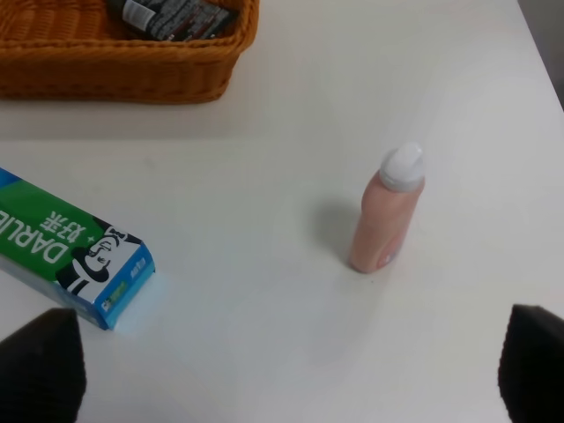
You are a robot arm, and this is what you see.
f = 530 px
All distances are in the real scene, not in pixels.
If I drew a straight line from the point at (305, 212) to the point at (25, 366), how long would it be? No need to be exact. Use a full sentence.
A straight line from the point at (305, 212) to the point at (25, 366) would be 36cm long.
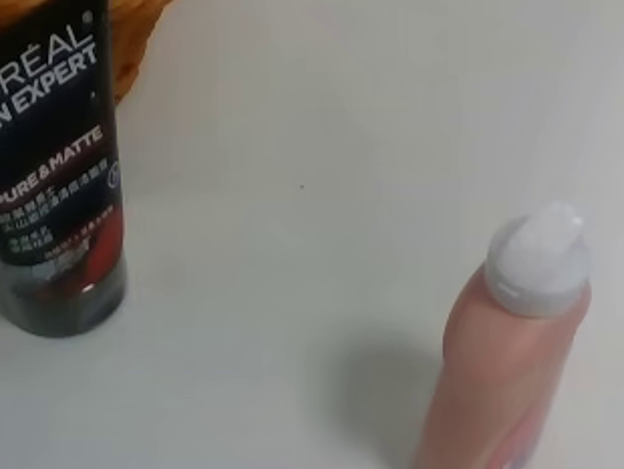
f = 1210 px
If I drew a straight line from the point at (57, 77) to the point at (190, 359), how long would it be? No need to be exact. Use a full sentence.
A straight line from the point at (57, 77) to the point at (190, 359) would be 12cm long.
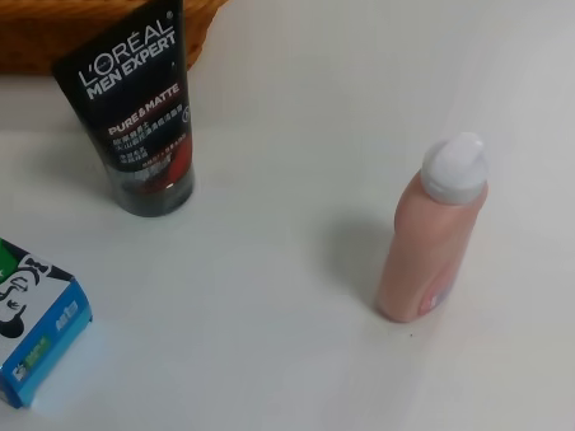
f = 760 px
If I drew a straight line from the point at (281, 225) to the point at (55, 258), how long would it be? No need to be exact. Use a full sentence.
A straight line from the point at (281, 225) to the point at (55, 258) would be 13cm long.
